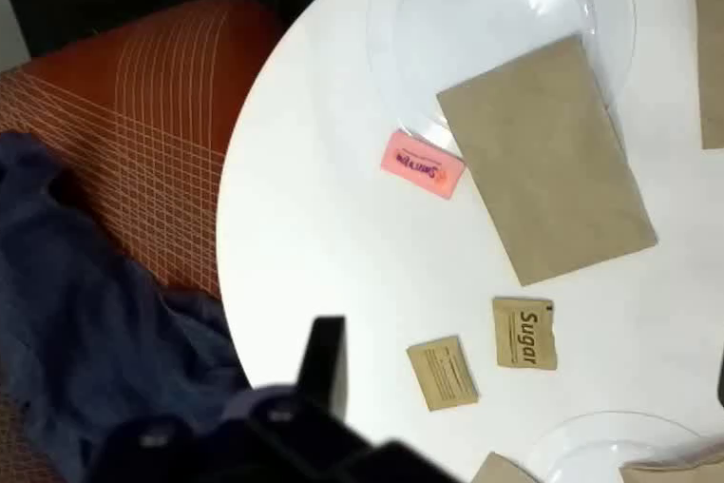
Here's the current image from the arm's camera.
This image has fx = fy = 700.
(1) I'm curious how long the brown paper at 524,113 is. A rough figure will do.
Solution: 16 centimetres
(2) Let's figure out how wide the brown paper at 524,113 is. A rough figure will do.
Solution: 10 centimetres
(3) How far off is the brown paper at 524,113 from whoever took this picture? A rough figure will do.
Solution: 49 centimetres
